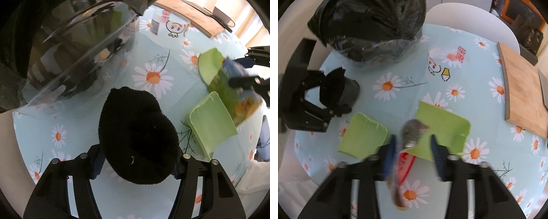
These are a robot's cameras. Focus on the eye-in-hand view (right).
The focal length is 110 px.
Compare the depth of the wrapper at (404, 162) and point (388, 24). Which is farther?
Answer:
wrapper at (404, 162)
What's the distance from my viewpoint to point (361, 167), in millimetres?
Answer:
64
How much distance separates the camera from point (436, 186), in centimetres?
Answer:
14.3
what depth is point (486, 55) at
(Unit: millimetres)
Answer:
206
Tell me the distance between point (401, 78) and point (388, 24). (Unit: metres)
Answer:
0.114
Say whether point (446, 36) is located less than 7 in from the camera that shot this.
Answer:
No
